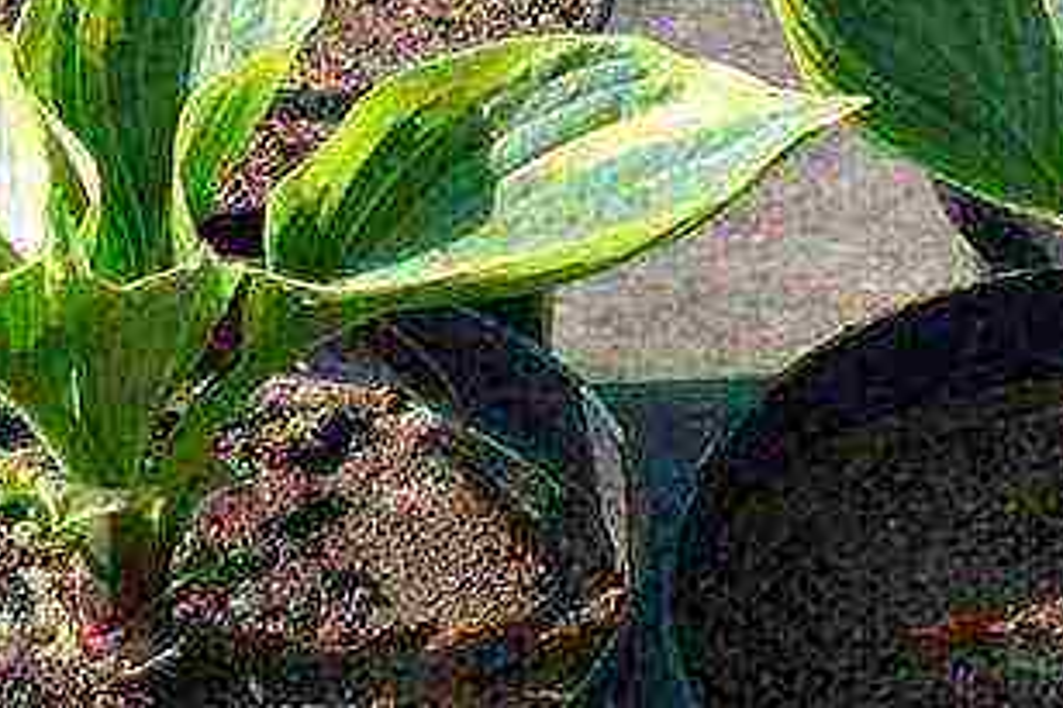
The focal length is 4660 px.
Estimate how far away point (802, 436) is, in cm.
93.3
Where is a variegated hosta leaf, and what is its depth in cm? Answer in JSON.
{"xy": [526, 170], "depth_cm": 85.6}
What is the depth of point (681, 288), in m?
1.180
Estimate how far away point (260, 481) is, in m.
0.954
